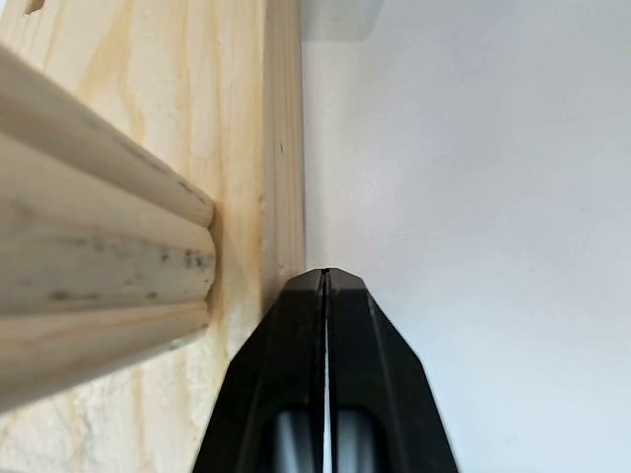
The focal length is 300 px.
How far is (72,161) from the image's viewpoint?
0.053 metres

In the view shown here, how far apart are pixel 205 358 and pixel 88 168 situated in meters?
0.058

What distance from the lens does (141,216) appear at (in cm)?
6.4

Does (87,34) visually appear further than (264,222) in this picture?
Yes

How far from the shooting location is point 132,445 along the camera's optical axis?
9.0cm

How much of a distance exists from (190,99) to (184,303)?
70 mm

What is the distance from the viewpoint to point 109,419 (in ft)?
0.301

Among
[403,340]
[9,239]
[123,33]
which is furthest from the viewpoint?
[123,33]

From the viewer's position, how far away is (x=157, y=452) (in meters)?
0.088

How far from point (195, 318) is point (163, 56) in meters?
0.093

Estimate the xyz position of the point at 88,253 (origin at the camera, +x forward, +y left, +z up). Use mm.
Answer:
(52, 41, 1)

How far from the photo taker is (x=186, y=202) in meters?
0.079

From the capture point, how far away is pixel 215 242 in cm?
9.1

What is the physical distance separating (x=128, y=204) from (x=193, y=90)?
0.060 metres

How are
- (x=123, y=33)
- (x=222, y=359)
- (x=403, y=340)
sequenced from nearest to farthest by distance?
(x=403, y=340) → (x=222, y=359) → (x=123, y=33)

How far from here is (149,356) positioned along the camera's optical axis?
0.225 ft

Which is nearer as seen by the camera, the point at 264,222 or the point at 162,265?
the point at 162,265

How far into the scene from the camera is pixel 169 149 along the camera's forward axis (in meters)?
0.100

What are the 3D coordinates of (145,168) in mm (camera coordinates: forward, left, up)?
(66, 39, 20)

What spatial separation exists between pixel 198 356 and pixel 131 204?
48 mm

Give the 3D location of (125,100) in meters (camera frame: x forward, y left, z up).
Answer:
(0.106, 0.069, 0.056)

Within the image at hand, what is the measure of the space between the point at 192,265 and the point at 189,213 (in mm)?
15

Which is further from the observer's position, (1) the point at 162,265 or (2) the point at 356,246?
(2) the point at 356,246
